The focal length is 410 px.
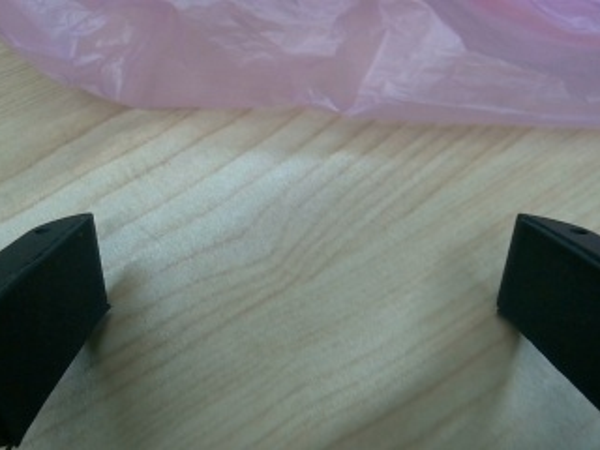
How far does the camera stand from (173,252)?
100 mm

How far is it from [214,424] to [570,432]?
75mm

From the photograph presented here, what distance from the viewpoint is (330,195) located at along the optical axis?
0.11 metres

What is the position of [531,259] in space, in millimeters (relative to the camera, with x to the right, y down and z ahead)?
(44, 7, 80)

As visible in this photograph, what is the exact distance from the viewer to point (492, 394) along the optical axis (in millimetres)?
92

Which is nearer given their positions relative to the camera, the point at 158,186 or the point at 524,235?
the point at 524,235

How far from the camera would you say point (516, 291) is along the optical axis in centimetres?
8.4

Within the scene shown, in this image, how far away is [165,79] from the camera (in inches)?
4.80

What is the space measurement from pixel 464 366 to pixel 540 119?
7.8cm

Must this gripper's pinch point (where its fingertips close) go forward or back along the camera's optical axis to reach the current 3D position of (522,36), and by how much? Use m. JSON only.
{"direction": "forward", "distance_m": 0.024}

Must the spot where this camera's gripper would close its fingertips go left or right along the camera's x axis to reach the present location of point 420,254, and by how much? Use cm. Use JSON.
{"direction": "right", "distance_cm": 2.9}

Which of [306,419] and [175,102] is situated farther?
[175,102]

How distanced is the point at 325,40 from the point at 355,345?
3.76 inches

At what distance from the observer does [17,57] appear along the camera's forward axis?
0.403 feet

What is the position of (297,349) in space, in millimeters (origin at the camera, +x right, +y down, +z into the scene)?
(-1, 28, 92)

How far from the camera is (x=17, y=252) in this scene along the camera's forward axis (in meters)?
0.07

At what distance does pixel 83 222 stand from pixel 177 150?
43mm

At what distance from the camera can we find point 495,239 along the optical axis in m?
0.11

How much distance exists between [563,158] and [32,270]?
13.2 cm

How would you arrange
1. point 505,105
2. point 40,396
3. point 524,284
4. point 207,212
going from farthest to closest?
1. point 505,105
2. point 207,212
3. point 524,284
4. point 40,396

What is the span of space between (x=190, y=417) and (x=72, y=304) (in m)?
0.04

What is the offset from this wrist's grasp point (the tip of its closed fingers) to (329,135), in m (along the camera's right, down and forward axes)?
(0.008, -0.033, 0.003)

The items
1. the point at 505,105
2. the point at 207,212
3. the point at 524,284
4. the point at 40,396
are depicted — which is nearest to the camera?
the point at 40,396

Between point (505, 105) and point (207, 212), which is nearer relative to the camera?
point (207, 212)

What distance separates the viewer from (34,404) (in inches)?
2.39

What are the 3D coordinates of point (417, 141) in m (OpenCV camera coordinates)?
(0.033, -0.024, 0.118)

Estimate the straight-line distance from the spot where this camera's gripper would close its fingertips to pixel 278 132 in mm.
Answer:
35
